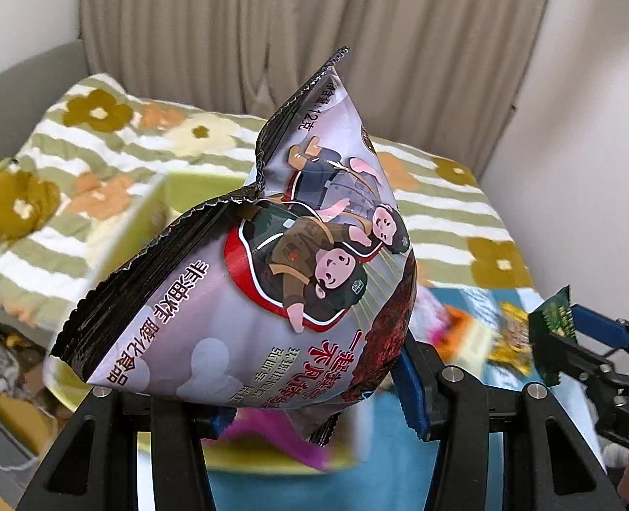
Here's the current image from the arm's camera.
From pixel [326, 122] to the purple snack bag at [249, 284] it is 5.8 cm.
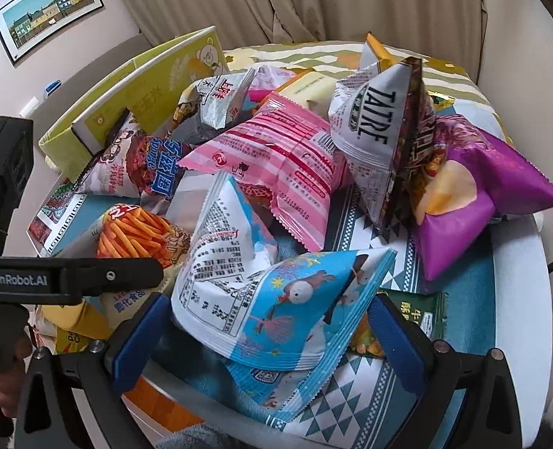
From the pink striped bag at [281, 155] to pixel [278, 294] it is 8.3 cm.
